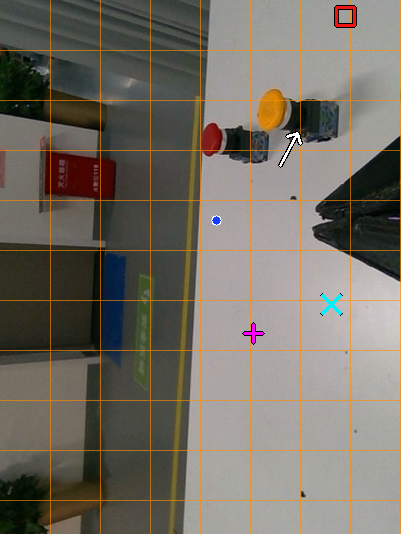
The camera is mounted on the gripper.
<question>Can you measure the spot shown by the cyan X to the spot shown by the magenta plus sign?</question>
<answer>About 141 millimetres</answer>
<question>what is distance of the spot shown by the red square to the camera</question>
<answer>About 408 millimetres</answer>
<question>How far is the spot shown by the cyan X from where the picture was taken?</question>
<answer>About 417 millimetres</answer>
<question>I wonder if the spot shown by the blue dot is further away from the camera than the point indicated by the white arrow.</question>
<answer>Yes</answer>
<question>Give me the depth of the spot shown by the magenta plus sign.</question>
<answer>About 536 millimetres</answer>
